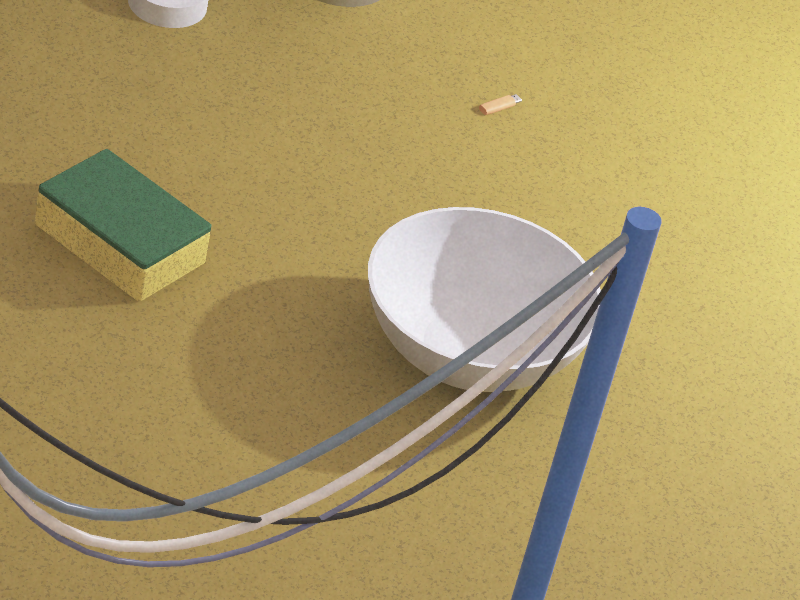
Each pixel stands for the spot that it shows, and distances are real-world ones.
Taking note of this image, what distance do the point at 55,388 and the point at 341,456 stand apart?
192 millimetres

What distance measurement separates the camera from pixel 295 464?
4.802 feet

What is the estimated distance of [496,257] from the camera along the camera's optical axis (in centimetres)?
203.4

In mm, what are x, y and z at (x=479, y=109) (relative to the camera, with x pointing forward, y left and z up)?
(2204, -60, 144)

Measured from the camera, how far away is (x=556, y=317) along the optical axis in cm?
150.2

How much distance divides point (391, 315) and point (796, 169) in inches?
15.79

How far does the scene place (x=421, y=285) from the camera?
202.0 centimetres

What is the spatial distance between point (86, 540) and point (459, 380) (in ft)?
1.807

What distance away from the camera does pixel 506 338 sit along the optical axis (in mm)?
2012

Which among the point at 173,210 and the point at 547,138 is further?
the point at 547,138

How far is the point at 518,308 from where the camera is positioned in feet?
6.652

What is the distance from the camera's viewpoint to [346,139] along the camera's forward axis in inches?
84.66

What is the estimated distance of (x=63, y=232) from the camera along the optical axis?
6.557 ft

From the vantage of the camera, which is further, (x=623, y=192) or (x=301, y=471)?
(x=623, y=192)

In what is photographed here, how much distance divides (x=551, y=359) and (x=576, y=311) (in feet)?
1.361

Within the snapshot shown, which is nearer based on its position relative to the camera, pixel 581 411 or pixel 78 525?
pixel 581 411

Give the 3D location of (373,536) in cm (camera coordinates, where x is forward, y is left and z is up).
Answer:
(185.6, 1.7, -15.0)
